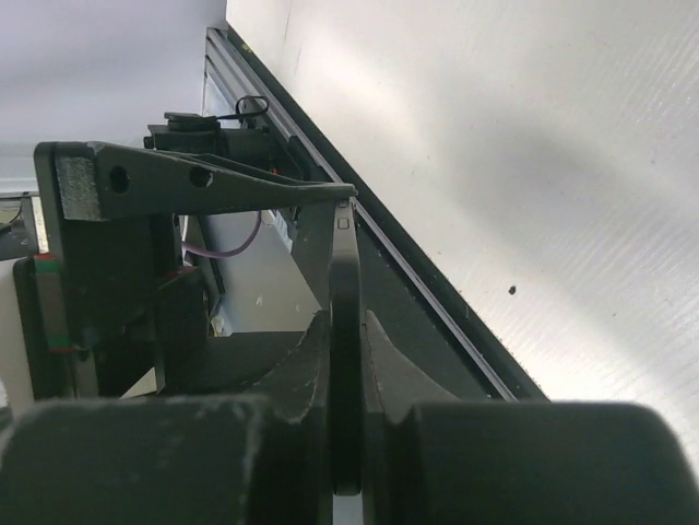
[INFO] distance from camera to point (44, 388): 13.2 centimeters.
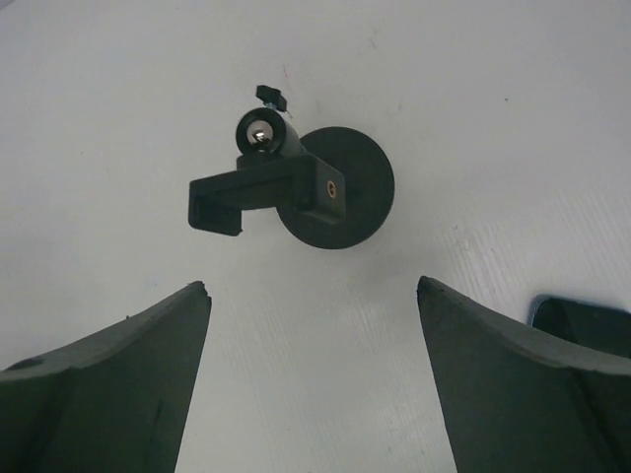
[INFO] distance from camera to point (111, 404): 8.0 centimeters.
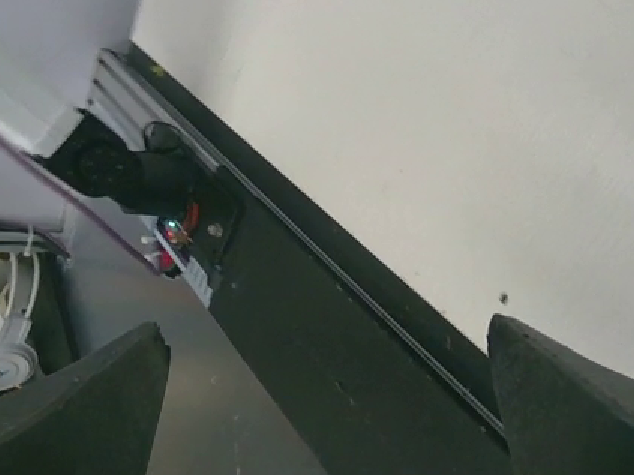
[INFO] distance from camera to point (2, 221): 84.9 centimeters.
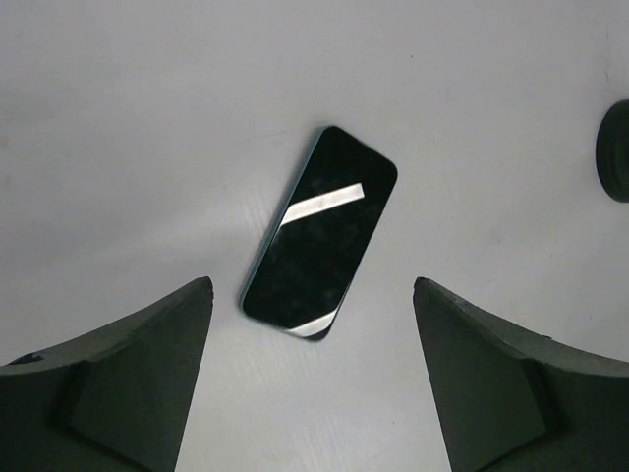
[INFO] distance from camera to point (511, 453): 7.6 centimeters.
